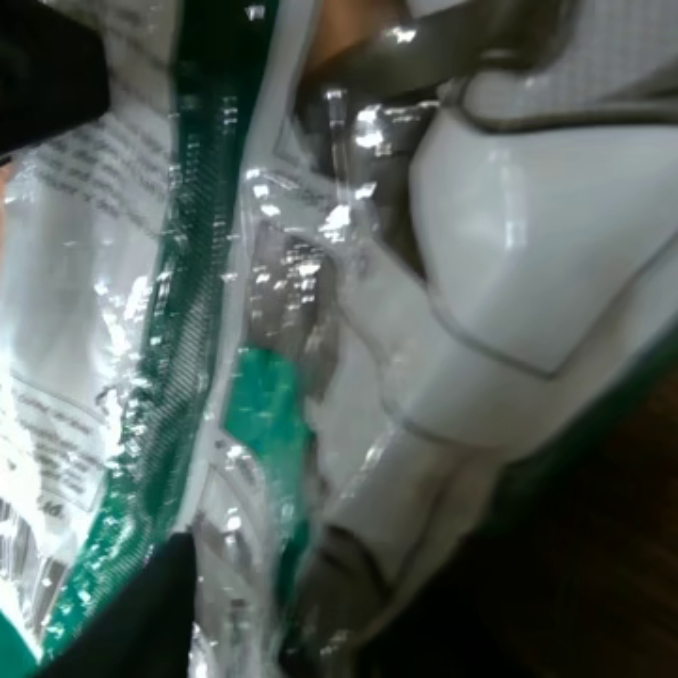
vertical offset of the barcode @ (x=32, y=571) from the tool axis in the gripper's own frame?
down: 4.2 cm
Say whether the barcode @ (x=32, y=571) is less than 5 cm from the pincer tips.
no
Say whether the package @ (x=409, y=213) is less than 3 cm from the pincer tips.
no
